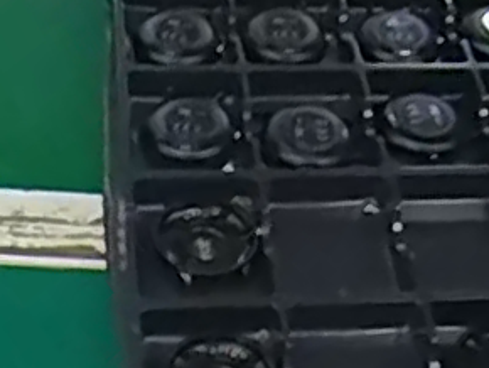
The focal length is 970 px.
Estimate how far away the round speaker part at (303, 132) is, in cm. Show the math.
Edge pixels: (266, 135), (349, 135)
Actual size ≈ 4.0 cm
Size in pixels = 349 - 266 = 83 px
Distance from the camera = focal length × actual size / size in pixels = 970 × 4.0 / 83 = 46.7 cm
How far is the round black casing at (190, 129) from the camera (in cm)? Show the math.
Edge pixels: (147, 128), (234, 128)
Actual size ≈ 4.1 cm
Size in pixels = 234 - 147 = 87 px
Distance from the camera = focal length × actual size / size in pixels = 970 × 4.1 / 87 = 45.7 cm
